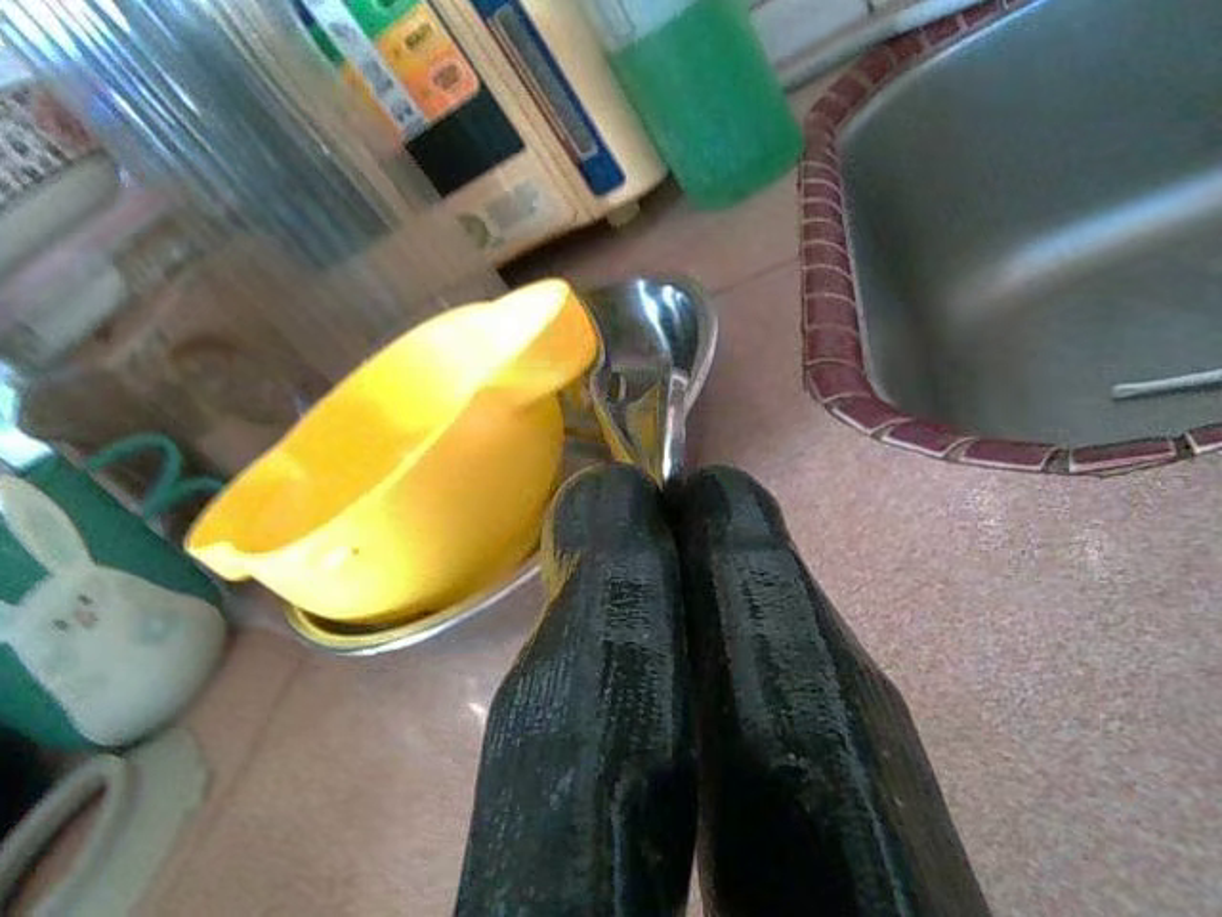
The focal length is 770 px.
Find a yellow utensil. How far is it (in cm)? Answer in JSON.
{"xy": [401, 497], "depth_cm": 18.6}
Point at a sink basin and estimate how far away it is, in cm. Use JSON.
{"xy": [1020, 167], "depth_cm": 38.7}
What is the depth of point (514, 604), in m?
0.213
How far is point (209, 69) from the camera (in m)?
0.280
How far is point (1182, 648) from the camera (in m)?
0.116
